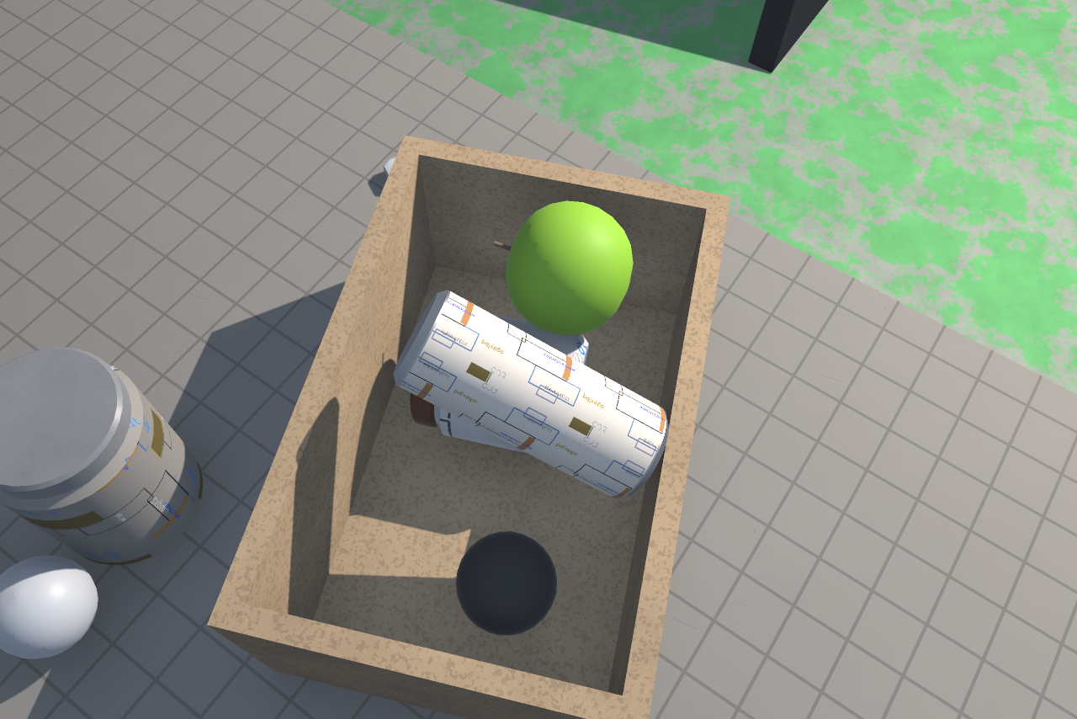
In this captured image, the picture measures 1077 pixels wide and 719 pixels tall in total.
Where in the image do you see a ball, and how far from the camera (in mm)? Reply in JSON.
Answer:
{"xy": [506, 583], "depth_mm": 466}

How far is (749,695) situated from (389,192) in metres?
0.35

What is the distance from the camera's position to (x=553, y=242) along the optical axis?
1.556ft

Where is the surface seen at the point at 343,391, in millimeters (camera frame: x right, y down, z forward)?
(-106, 18, 478)

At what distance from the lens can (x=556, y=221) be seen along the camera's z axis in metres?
0.48

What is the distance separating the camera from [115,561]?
1.688 feet

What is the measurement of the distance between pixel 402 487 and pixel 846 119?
134.6 centimetres

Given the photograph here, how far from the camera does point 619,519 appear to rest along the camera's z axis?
0.54 meters

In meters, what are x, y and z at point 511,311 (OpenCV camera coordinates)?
(-0.019, -0.033, 0.613)

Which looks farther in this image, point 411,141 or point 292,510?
point 411,141

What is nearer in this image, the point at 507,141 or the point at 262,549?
the point at 262,549

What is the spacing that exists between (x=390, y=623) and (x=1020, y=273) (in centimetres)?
132.3

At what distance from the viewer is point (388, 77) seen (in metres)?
0.72

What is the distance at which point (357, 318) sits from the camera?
1.559 feet

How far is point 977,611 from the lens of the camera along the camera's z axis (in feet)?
1.71

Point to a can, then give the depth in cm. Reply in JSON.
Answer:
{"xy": [532, 396], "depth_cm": 41.6}

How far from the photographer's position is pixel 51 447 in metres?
0.43

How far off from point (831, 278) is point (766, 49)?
1.14m

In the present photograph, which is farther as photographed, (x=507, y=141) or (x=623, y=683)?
(x=507, y=141)
